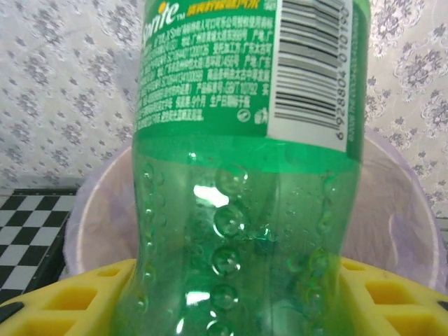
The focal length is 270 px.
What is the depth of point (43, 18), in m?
0.385
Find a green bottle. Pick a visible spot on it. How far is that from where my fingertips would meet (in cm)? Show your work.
Where the fingertips would meet: pixel (228, 271), depth ≈ 9.3 cm
Green bottle: pixel (249, 133), depth ≈ 6.0 cm
Ahead = object depth - fingertip depth = 6.0 - 9.3 = -3.3 cm
Right of the fingertips ≈ 0.4 cm
Down from the fingertips ≈ -4.3 cm
Straight-line distance = √(ahead² + right² + down²) = √((-3.3)² + 0.4² + (-4.3)²) = 5.4 cm
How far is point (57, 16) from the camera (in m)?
0.380
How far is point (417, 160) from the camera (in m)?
0.459
